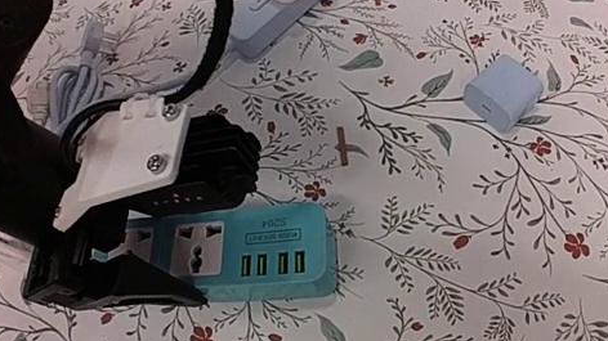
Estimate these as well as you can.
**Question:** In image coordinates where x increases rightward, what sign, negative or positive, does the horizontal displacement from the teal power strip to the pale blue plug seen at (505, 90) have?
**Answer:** positive

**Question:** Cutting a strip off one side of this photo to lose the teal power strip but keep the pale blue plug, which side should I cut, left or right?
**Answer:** left

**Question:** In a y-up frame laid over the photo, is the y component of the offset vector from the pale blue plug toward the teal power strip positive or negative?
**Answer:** negative

